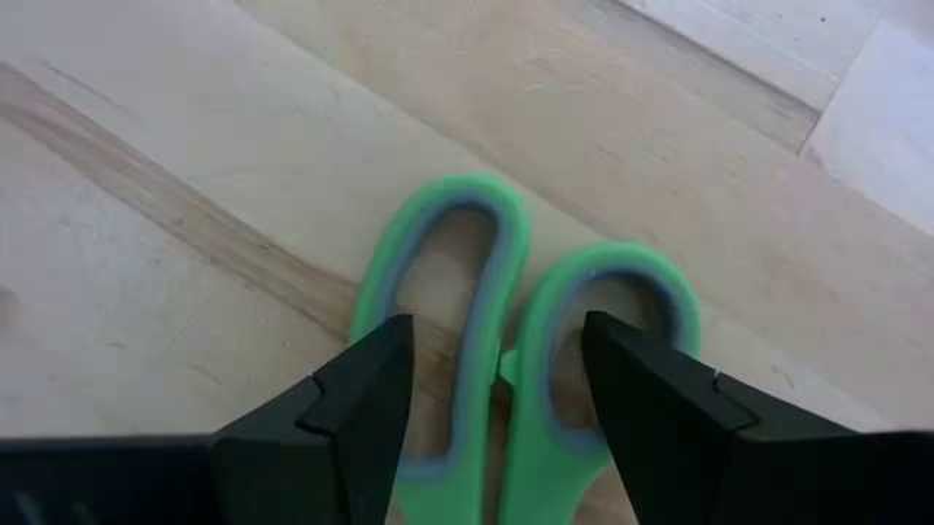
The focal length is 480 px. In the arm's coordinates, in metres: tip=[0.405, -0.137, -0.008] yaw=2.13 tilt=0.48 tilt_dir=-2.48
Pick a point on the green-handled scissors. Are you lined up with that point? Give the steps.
Green-handled scissors: at (556, 452)
Going straight down, the gripper lands at: (510, 340)
Offset right in the image: about 0.009 m
Offset up in the image: about -0.022 m
Image right, in the arm's axes = (cos(yaw), sin(yaw)) = (cos(2.13), sin(2.13)) = (-0.531, 0.848)
Image up, in the arm's axes = (-sin(yaw), cos(yaw)) = (-0.848, -0.531)
Move = offset right * image right + offset up * image up = 0.009 * (-0.531, 0.848) + (-0.022) * (-0.848, -0.531) = (0.014, 0.019) m
New position = tip + move = (0.405, -0.137) + (0.014, 0.019) = (0.419, -0.118) m
Length of the move = sqrt(0.014^2 + 0.019^2) = 0.024 m
Lined up (within 0.02 m)? 0.024 >= 0.02, so no
